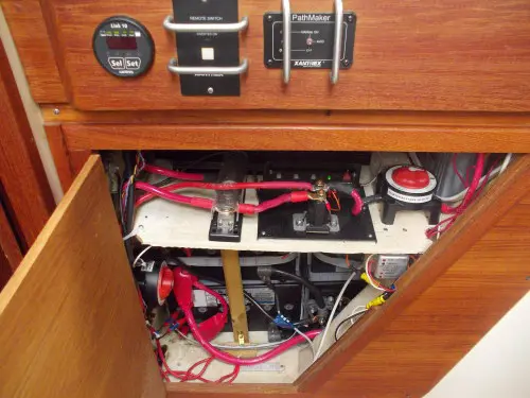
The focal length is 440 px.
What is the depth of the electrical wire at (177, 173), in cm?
87.5
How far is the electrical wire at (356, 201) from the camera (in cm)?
82.2
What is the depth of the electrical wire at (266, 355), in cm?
90.0
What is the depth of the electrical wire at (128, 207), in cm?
76.4
